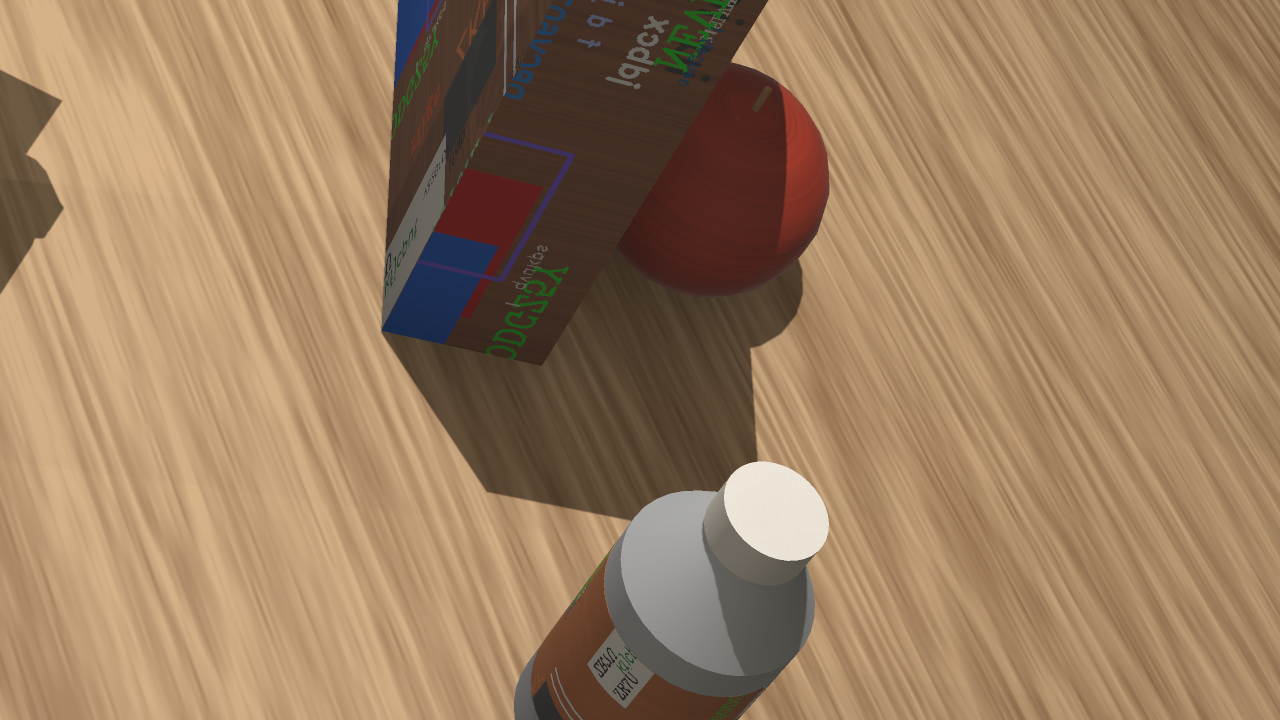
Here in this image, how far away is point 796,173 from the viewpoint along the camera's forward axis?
77.5 cm

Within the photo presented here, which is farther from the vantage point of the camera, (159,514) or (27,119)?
(27,119)

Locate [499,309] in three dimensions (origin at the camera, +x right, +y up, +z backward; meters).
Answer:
(-0.044, 0.016, -0.751)

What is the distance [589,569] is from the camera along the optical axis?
738 mm

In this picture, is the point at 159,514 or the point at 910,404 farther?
the point at 910,404

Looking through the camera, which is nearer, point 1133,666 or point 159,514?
point 159,514

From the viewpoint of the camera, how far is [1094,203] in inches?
36.69

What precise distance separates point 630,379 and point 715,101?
9.6 cm

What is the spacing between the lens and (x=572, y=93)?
0.672 metres

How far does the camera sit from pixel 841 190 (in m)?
0.880

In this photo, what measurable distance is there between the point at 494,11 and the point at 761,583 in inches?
7.79

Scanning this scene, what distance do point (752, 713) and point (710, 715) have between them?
85 mm

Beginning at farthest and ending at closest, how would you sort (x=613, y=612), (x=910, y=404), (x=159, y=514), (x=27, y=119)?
(x=910, y=404), (x=27, y=119), (x=159, y=514), (x=613, y=612)

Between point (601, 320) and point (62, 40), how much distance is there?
0.199 meters

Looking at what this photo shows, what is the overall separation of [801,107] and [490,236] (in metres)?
0.131

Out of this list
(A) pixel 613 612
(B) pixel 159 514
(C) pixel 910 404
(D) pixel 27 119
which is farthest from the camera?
(C) pixel 910 404

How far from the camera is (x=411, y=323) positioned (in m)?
0.756

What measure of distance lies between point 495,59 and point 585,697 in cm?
18.6

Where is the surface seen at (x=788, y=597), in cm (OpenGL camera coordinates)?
(3.9, -6.3, -62.8)

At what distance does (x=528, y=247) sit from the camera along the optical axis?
28.61 inches

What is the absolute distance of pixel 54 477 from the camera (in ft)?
2.242

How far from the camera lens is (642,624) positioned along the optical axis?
62.8 centimetres

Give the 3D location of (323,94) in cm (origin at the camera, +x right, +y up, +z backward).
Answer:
(-10.8, 9.0, -80.8)
